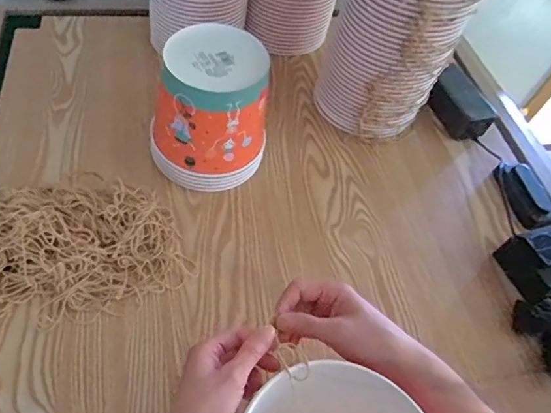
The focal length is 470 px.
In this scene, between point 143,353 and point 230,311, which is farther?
point 230,311

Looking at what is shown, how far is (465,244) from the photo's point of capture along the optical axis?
0.682 m

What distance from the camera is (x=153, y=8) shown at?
767 mm

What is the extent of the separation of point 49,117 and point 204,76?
0.925 ft

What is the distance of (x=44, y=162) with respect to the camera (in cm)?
62.0

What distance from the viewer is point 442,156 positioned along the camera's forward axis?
77.2 centimetres

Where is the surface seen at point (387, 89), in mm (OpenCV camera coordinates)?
(152, -163, 674)

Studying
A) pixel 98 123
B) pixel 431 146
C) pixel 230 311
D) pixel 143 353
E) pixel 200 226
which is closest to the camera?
pixel 143 353

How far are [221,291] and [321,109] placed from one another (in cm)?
34.8

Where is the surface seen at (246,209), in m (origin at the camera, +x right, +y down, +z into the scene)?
(-0.041, 0.004, 0.640)

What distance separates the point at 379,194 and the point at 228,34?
1.018ft

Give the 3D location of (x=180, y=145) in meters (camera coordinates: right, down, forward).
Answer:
(-0.122, -0.078, 0.589)

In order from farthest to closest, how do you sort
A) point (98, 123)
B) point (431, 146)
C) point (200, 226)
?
point (431, 146), point (98, 123), point (200, 226)

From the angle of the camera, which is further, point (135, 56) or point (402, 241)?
point (135, 56)

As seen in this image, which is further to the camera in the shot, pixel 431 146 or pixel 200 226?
pixel 431 146

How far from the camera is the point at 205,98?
1.750 feet

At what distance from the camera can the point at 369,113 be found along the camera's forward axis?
71.0cm

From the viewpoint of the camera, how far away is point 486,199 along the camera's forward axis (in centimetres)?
72.7

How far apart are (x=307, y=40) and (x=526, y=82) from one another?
4.112 ft

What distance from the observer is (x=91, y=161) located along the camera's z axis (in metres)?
0.625

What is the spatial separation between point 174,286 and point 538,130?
2.485 meters

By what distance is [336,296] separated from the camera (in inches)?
17.36

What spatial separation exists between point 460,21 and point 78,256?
0.548 metres
